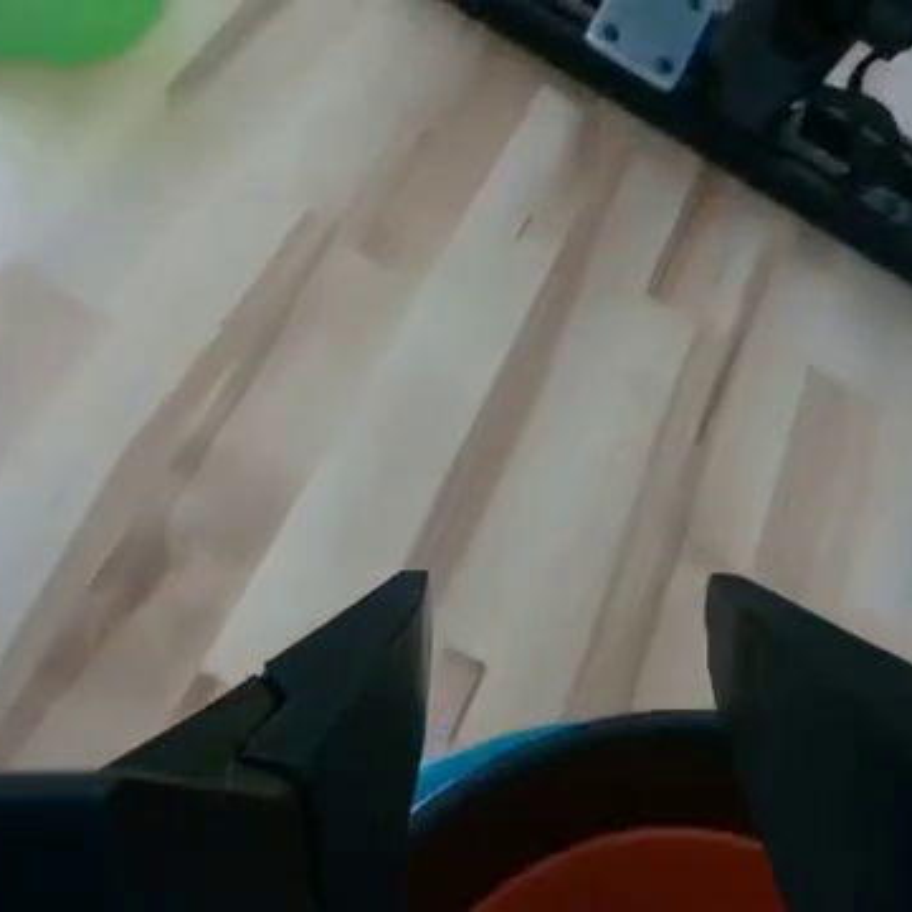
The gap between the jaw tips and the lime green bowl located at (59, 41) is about 12.9 inches.
